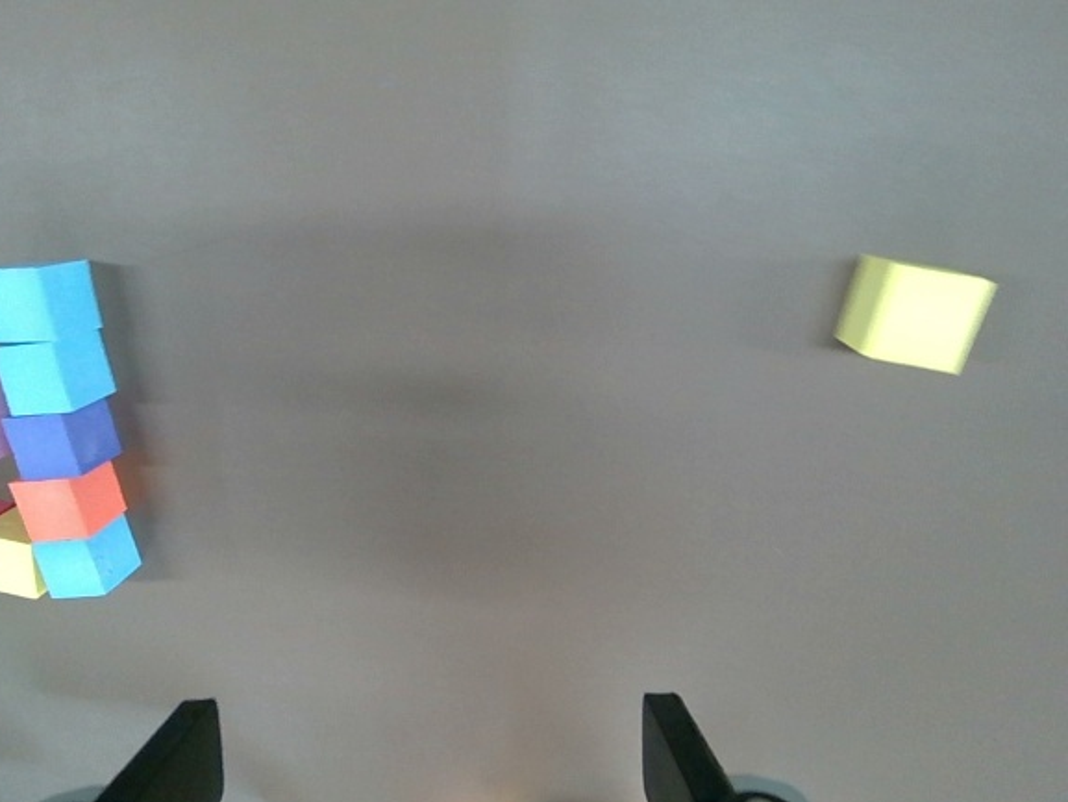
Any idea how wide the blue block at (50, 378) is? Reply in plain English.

Around 55 millimeters across.

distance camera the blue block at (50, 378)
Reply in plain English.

The blue block at (50, 378) sits about 578 millimeters away.

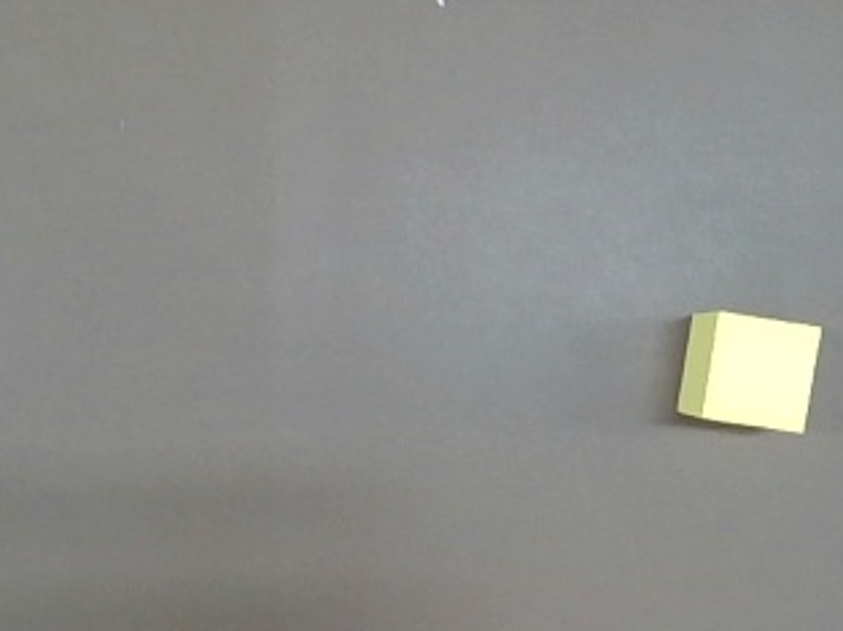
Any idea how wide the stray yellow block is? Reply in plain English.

Around 74 millimeters across.

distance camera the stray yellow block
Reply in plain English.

The stray yellow block sits about 590 millimeters away.

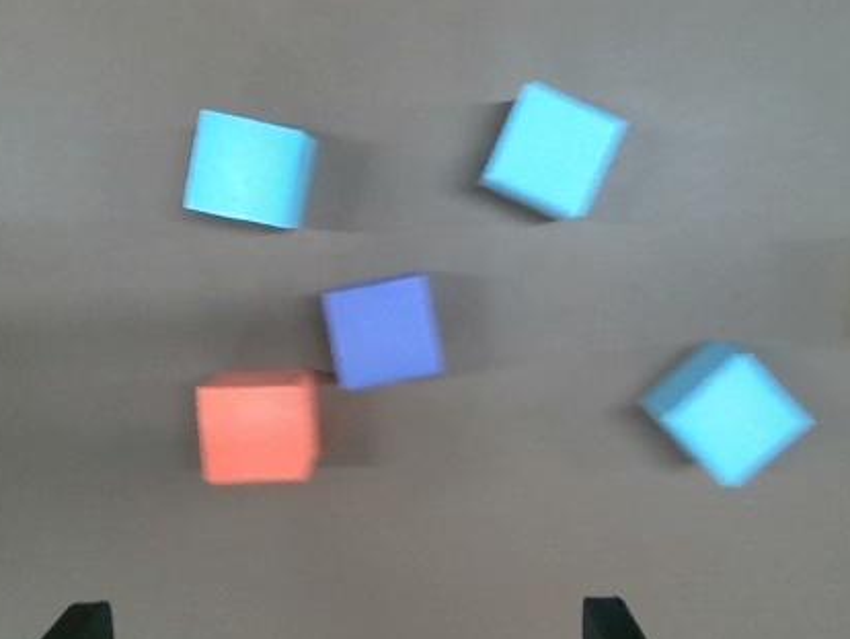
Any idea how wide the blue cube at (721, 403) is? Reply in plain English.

Around 79 millimeters across.

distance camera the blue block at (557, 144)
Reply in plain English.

The blue block at (557, 144) sits about 457 millimeters away.

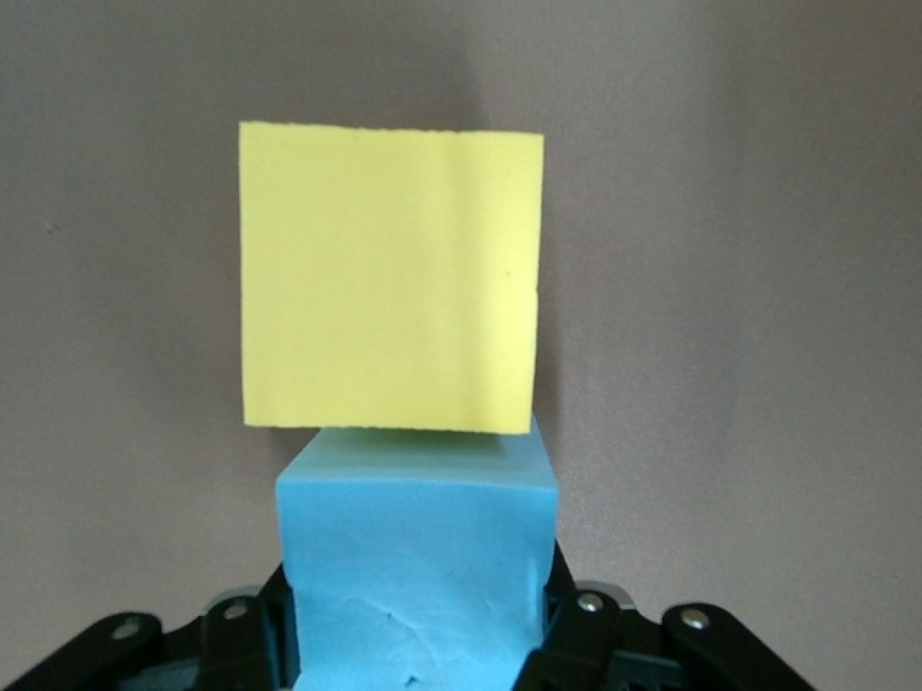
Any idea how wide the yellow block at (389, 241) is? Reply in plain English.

Around 59 millimeters across.

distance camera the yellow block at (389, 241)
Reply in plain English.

The yellow block at (389, 241) sits about 112 millimeters away.

